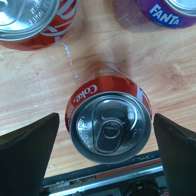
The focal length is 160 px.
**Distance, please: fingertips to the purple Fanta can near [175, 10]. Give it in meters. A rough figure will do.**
Roughly 0.10 meters

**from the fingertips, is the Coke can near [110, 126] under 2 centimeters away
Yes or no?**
No

